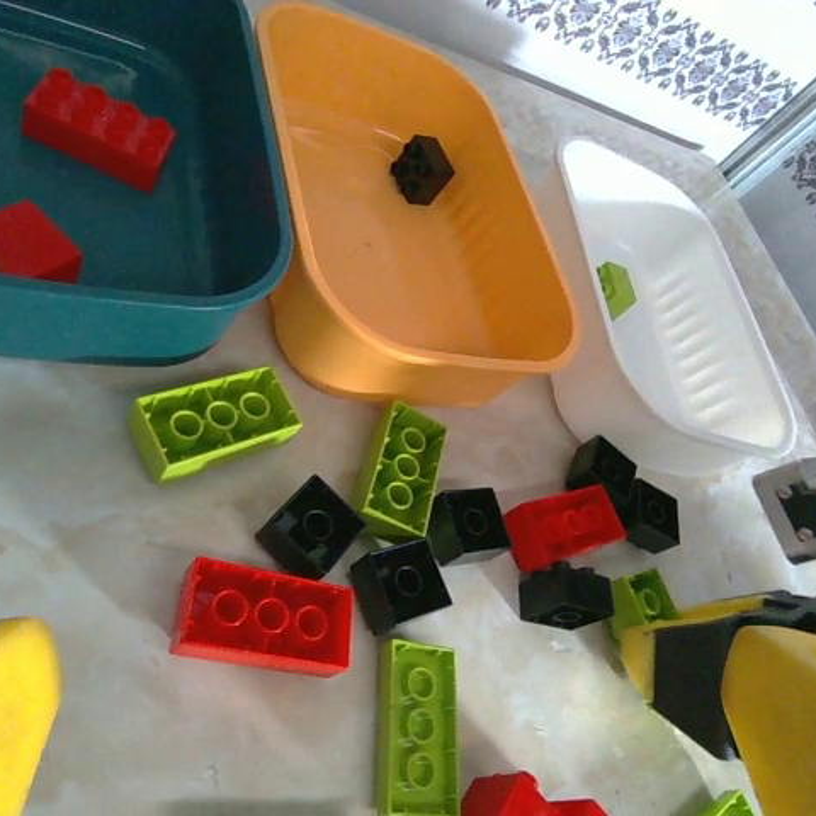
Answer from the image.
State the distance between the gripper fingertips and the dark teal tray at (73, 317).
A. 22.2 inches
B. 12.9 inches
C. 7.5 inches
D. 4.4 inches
C. 7.5 inches

